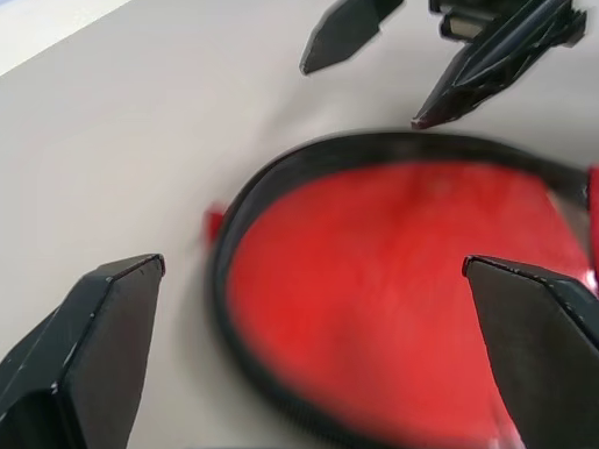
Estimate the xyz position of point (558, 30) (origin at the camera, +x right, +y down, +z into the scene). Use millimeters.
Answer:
(101, -76, 182)

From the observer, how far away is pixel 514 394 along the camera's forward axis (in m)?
0.084

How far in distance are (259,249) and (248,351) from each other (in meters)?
0.057

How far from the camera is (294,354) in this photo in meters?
0.172

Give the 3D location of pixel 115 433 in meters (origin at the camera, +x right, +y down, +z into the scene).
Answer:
(-0.029, 0.033, 0.069)

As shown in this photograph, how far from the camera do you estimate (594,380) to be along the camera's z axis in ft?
0.215

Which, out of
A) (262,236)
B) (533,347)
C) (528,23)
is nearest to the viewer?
(533,347)

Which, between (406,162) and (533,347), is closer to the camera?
(533,347)

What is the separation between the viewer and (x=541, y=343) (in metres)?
0.077

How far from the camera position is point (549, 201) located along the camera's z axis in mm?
227

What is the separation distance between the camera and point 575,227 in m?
0.215

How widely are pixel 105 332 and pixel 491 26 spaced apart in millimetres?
170

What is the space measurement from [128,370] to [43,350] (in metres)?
0.017

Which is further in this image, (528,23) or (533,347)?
(528,23)

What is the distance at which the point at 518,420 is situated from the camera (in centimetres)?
8.2

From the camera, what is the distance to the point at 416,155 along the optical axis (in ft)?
0.832

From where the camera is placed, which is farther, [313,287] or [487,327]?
[313,287]

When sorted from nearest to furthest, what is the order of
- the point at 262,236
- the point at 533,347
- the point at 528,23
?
the point at 533,347 → the point at 528,23 → the point at 262,236

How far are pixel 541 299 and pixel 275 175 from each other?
17.9 centimetres

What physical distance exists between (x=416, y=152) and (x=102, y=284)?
20.9 centimetres

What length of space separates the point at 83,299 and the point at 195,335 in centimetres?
12.6

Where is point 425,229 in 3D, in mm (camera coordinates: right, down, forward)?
(60, 3, 223)

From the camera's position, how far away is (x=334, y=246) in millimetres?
219
